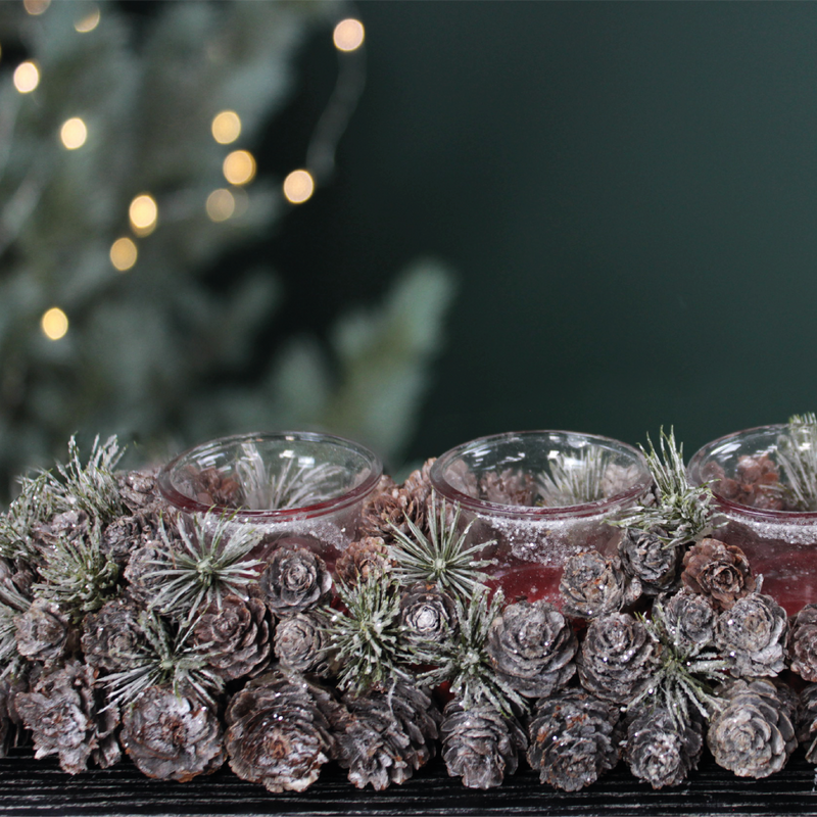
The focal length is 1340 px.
nearest to cam (the small pine cone at x=280, y=731|point x=311, y=485):
The small pine cone at x=280, y=731
nearest to cam (the pine needle sprig at x=470, y=658|the candle holder at x=279, y=486):
The pine needle sprig
the glass cup rim at x=281, y=513 depth (from camera):
16.0 inches
